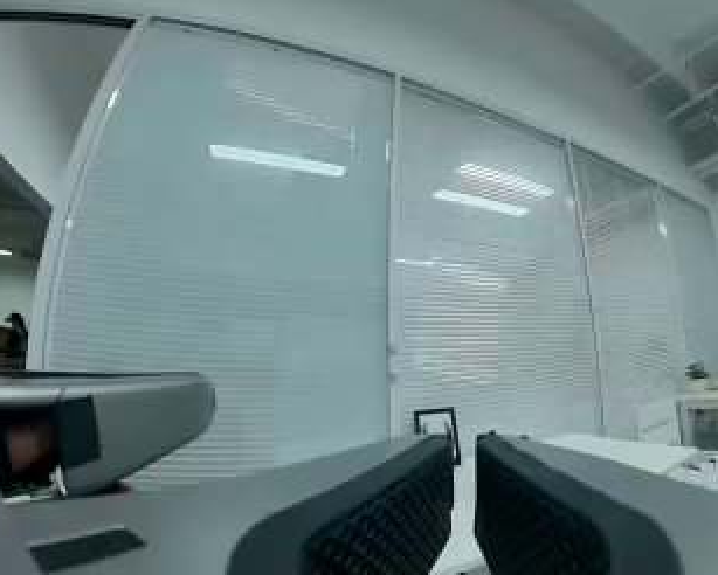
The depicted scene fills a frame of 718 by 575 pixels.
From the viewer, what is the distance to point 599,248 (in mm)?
1659

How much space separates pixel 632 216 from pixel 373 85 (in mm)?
1827

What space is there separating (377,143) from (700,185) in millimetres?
3313

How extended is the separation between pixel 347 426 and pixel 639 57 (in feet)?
11.563

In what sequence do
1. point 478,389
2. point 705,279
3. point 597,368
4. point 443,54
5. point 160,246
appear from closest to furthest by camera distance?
point 160,246 < point 478,389 < point 597,368 < point 443,54 < point 705,279

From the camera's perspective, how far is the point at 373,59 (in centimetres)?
148.7

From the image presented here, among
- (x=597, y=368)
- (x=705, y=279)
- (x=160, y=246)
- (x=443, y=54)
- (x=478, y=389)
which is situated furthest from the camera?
(x=705, y=279)

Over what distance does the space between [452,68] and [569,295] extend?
53.21 inches

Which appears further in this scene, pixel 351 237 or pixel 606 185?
pixel 606 185

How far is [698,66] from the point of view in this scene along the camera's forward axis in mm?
1784

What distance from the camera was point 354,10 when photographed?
155.1 centimetres

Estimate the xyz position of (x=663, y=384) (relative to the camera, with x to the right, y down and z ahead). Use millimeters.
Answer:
(1796, 640, 1597)

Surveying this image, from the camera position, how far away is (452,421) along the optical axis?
1.199 meters

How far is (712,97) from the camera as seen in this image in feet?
6.395

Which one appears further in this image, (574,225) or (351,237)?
(574,225)

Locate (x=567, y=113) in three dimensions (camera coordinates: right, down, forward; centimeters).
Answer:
(128.7, -114.3, 184.4)

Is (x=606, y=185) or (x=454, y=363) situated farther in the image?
(x=606, y=185)

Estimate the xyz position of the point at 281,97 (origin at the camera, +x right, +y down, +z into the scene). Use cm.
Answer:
(-34.1, -75.7, 136.2)

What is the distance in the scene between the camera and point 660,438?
3.959ft

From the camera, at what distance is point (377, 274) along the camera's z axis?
4.311 feet

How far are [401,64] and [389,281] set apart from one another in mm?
1099

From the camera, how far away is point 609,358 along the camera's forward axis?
151.3cm

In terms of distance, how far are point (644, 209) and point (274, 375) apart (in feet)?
8.136
